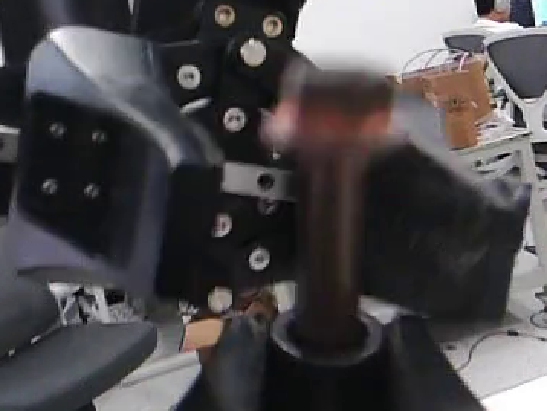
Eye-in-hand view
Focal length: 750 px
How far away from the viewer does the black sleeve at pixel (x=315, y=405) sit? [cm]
10.3 centimeters.

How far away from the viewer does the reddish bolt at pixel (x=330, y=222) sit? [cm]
10.0 centimeters.

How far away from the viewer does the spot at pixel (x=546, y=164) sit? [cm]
387.9 centimeters.

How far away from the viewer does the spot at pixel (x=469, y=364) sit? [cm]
237.1 centimeters.

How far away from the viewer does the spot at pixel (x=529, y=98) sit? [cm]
329.1 centimeters.

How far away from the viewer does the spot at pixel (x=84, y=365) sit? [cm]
204.1 centimeters.

